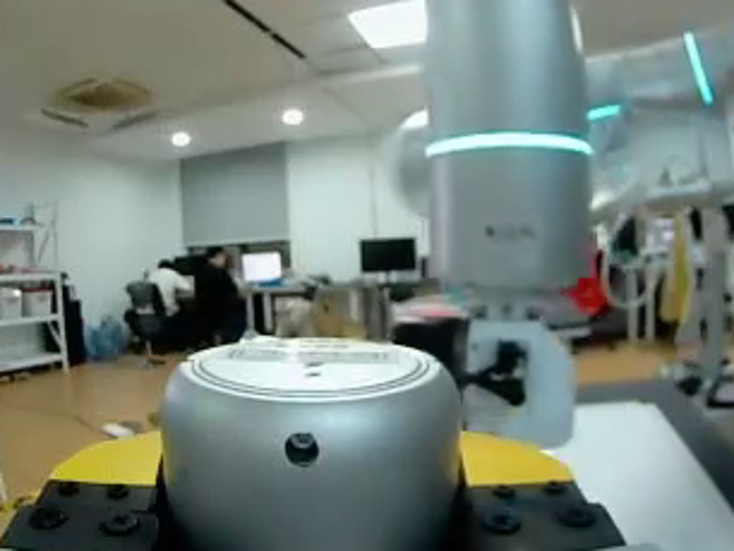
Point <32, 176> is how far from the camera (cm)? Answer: Approx. 429.1 centimeters.
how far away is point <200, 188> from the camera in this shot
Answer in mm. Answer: Approx. 5635 millimeters.
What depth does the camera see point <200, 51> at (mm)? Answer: Approx. 3347 millimeters.
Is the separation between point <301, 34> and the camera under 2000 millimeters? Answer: No.
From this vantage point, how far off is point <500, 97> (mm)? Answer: Approx. 245 millimeters.
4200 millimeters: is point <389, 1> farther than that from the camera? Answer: No.
